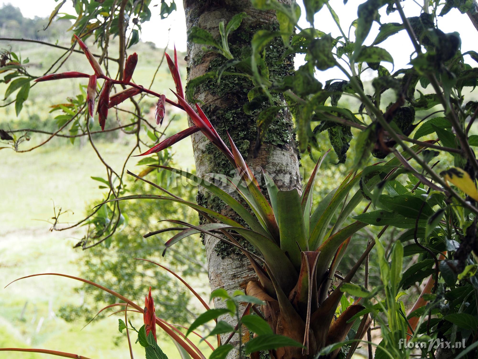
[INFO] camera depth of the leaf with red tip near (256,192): 790 millimeters
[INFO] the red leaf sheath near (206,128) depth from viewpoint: 749 millimeters
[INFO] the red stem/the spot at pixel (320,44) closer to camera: the spot at pixel (320,44)
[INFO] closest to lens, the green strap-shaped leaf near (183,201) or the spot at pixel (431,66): the spot at pixel (431,66)
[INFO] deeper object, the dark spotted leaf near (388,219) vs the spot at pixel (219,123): the spot at pixel (219,123)
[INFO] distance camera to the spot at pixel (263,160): 1040 millimeters
